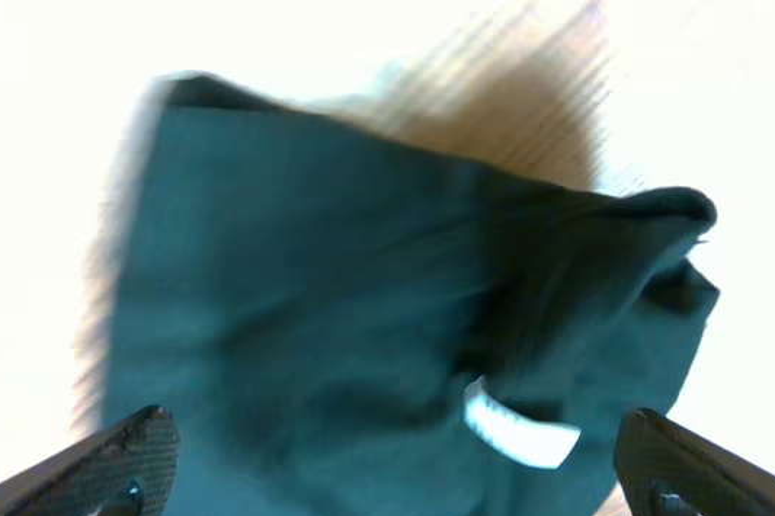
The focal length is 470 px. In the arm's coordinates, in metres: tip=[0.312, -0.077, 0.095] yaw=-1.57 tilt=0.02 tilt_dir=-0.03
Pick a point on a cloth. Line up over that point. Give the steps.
Cloth: pixel (356, 273)
Spot straight below the gripper: (396, 279)
Offset right in the image ≈ -0.014 m
Offset up in the image ≈ 0.000 m
Image right, in the arm's axes = (cos(yaw), sin(yaw)) = (cos(-1.57), sin(-1.57)) = (0.001, -1.000)
Image up, in the arm's axes = (-sin(yaw), cos(yaw)) = (1.000, 0.001)
Move = offset right × image right + offset up × image up = -0.014 × (0.001, -1.000) + 0.000 × (1.000, 0.001) = (0.000, 0.014) m
Goal = tip + move = (0.312, -0.077) + (0.000, 0.014) = (0.312, -0.063) m
Distance to move = √(0.000² + 0.014²) = 0.014 m
Lined up before moving (within 0.02 m)? 0.014 < 0.02, so yes
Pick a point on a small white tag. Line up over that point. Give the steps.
Small white tag: pixel (534, 442)
Spot straight below the gripper: (396, 279)
Offset right in the image ≈ 0.043 m
Offset up in the image ≈ -0.041 m
Image right, in the arm's axes = (cos(yaw), sin(yaw)) = (cos(-1.57), sin(-1.57)) = (0.001, -1.000)
Image up, in the arm's axes = (-sin(yaw), cos(yaw)) = (1.000, 0.001)
Move = offset right × image right + offset up × image up = 0.043 × (0.001, -1.000) + (-0.041) × (1.000, 0.001) = (-0.041, -0.043) m
Goal = tip + move = (0.312, -0.077) + (-0.041, -0.043) = (0.271, -0.120) m
Distance to move = √((-0.041)² + (-0.043)²) = 0.059 m
Lined up before moving (within 0.02 m)? 0.059 ≥ 0.02, so no
